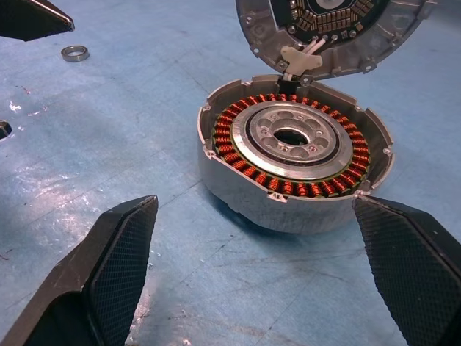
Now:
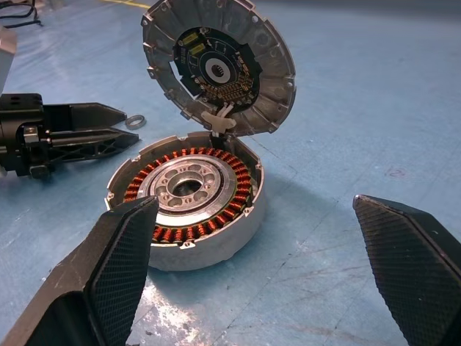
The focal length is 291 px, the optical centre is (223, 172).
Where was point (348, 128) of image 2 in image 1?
hidden
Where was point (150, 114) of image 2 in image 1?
[95, 48]
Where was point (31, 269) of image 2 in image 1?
out of view
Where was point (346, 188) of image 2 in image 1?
hidden
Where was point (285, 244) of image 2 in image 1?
[229, 224]
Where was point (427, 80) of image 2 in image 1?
[405, 71]
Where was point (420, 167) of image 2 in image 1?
hidden
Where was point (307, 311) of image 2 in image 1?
[241, 306]
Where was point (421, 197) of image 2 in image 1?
[384, 191]
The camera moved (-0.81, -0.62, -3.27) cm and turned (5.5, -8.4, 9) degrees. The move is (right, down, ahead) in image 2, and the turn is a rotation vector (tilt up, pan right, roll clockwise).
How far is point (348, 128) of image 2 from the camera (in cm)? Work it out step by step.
Same point in image 1: hidden, so can't triangulate
Estimated depth ~ 23.9 cm
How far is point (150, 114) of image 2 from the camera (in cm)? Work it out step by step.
Same point in image 1: (95, 48)
Lens distortion: small
Corrected for the turn = (95, 48) rotated by (-5.5, 8.4, -9) degrees = (132, 102)
Parallax in x = 132 - 150 = -18 px
Pixels from centre = 132 - 223 = -91 px
Depth = (focal length * move right - pixels from centre * move ahead) / parallax = (291 * (-0.81) - (-91) * (-3.27)) / (-18) = (-235.71 - 297.57) / (-18) = -533.28 / (-18) = 29.6 cm
